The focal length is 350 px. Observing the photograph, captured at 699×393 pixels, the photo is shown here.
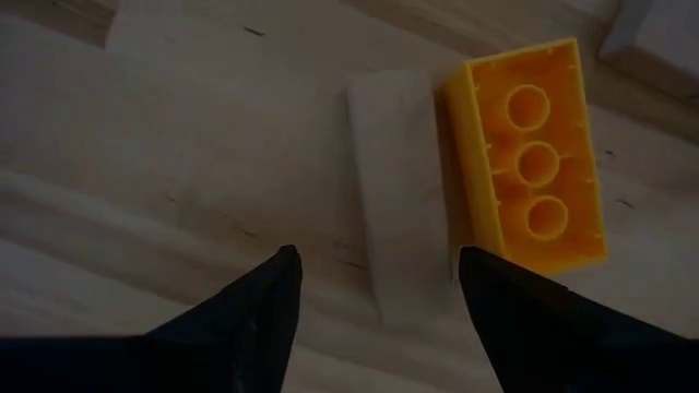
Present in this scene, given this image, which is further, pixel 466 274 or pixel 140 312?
pixel 140 312

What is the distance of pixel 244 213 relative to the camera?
0.391ft

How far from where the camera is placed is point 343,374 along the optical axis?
12.8cm

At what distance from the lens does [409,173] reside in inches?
4.56

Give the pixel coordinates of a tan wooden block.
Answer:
(399, 207)

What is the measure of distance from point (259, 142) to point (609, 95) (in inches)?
4.79

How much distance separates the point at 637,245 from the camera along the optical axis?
0.129 meters

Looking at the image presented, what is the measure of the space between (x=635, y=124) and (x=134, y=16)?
0.565 feet

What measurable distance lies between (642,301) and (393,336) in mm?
95

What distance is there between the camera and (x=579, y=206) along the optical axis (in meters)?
0.103

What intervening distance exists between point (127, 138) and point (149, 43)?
31mm

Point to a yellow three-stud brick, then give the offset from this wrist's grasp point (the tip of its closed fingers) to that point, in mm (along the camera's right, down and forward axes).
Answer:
(536, 158), offset (45, -31, -6)

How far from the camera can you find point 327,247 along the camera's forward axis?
122 millimetres

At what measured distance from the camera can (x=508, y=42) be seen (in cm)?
11.8

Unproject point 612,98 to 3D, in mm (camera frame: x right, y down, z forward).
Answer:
(91, -35, 122)

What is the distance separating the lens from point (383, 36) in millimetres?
115

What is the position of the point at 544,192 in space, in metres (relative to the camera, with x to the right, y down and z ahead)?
(0.058, -0.002, 0.106)
